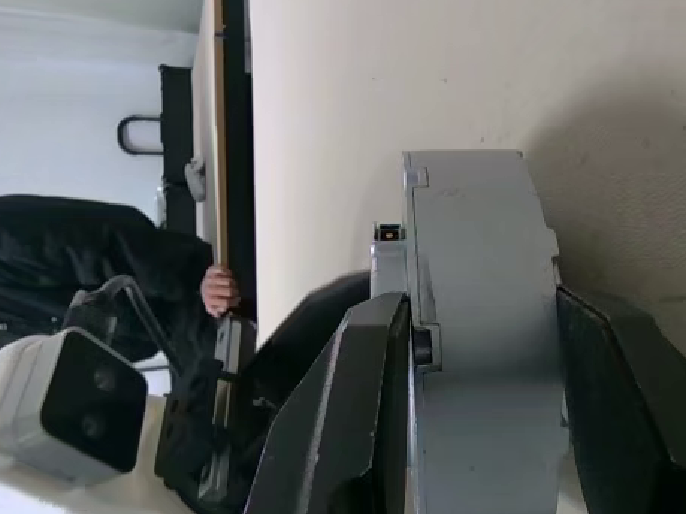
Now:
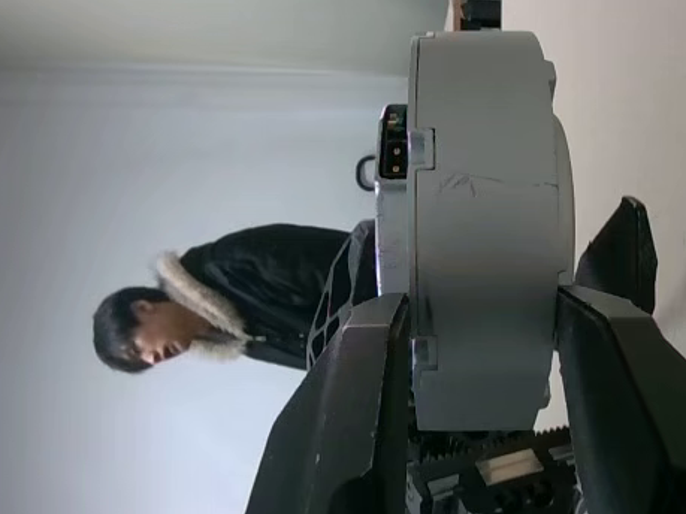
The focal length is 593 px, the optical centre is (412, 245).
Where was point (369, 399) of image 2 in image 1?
on the gripper
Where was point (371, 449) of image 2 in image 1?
on the gripper
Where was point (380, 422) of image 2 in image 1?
on the gripper
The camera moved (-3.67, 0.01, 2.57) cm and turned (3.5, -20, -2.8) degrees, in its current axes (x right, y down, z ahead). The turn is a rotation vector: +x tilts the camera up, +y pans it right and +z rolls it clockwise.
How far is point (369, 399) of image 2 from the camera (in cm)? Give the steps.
Match in image 1: it moves with the camera, so can't triangulate
Estimated depth: about 6.8 cm
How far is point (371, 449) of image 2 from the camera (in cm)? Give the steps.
Match in image 1: it moves with the camera, so can't triangulate
Estimated depth: about 6.3 cm
